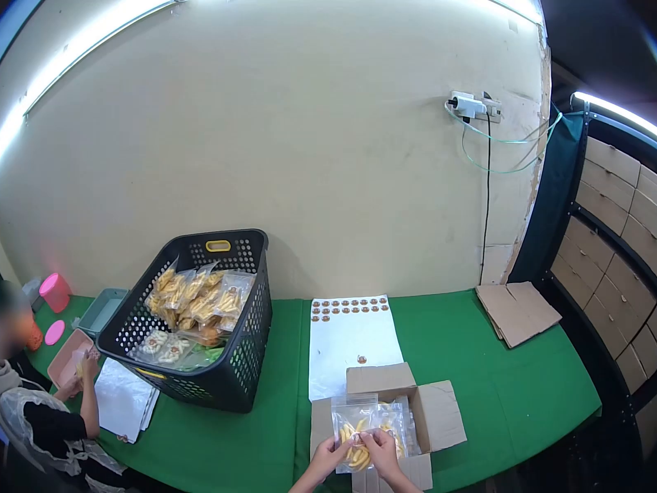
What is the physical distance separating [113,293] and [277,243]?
1.087 meters

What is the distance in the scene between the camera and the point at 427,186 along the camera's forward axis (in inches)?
30.86

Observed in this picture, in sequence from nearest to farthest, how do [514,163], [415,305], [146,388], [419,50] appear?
[419,50]
[146,388]
[514,163]
[415,305]

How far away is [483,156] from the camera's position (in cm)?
69.4

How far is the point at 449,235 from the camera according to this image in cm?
87.9

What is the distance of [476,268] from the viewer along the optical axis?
97.3 cm

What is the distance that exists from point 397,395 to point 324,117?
2.796ft

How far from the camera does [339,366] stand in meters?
0.763

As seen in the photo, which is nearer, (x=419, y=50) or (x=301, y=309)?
(x=419, y=50)

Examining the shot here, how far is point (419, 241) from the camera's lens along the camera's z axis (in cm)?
90.5

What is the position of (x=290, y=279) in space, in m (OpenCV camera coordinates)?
(-0.149, 0.128, 0.979)

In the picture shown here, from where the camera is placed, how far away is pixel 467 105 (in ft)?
1.888

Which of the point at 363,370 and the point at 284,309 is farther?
the point at 284,309

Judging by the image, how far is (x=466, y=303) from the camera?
0.958 meters

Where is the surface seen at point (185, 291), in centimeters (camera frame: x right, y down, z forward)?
(-45.9, 14.5, 71.0)

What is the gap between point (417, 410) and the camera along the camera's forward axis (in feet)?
1.826

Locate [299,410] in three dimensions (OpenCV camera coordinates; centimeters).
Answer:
(-8.1, 48.0, 62.2)

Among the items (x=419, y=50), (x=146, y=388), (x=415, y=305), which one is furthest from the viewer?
(x=415, y=305)

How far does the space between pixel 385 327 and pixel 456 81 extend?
88.8 centimetres

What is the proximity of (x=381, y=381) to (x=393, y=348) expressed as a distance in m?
0.214

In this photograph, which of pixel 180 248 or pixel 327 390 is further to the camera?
pixel 180 248

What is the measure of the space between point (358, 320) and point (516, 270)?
85.2 cm

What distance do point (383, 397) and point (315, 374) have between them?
0.238 meters
